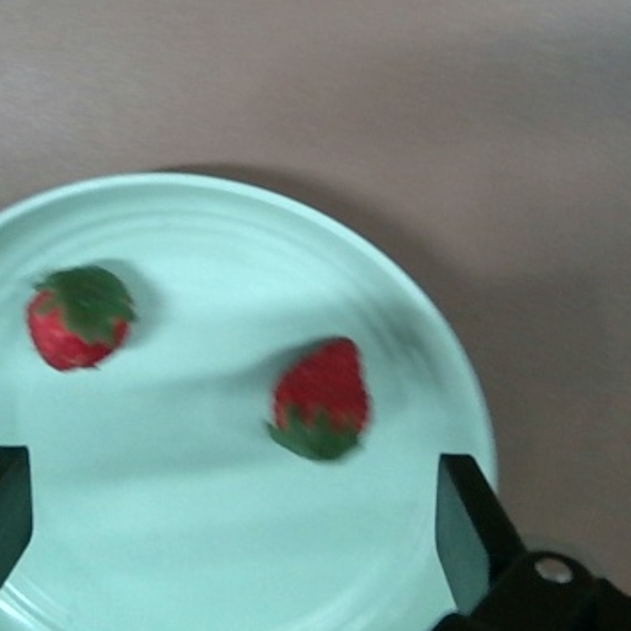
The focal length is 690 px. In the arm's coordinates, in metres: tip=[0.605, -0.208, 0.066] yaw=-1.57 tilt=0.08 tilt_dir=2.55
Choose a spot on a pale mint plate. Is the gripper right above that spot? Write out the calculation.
Pale mint plate: pixel (188, 535)
Spot straight below the gripper: (257, 384)
Gap right in the image ≈ -0.025 m
Gap up in the image ≈ -0.057 m
Image right, in the arm's axes = (cos(yaw), sin(yaw)) = (cos(-1.57), sin(-1.57)) = (0.001, -1.000)
Image up, in the arm's axes = (-sin(yaw), cos(yaw)) = (1.000, 0.001)
Move = gap right · image right + gap up · image up = -0.025 · (0.001, -1.000) + (-0.057) · (1.000, 0.001) = (-0.057, 0.025) m
Goal = tip + move = (0.605, -0.208) + (-0.057, 0.025) = (0.548, -0.183) m
Length of the move = √((-0.057)² + 0.025²) = 0.062 m
Lined up (within 0.02 m)? 0.062 ≥ 0.02, so no
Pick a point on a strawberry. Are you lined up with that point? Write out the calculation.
Strawberry: pixel (321, 405)
Spot straight below the gripper: (257, 384)
Gap right in the image ≈ 0.022 m
Gap up in the image ≈ 0.005 m, ignoring height (the point only appears below the landing spot because of the viewpoint)
Image right, in the arm's axes = (cos(yaw), sin(yaw)) = (cos(-1.57), sin(-1.57)) = (0.001, -1.000)
Image up, in the arm's axes = (-sin(yaw), cos(yaw)) = (1.000, 0.001)
Move = gap right · image right + gap up · image up = 0.022 · (0.001, -1.000) + 0.005 · (1.000, 0.001) = (0.005, -0.022) m
Goal = tip + move = (0.605, -0.208) + (0.005, -0.022) = (0.610, -0.230) m
Length of the move = √(0.005² + (-0.022)²) = 0.023 m
Lined up (within 0.02 m)? 0.023 ≥ 0.02, so no
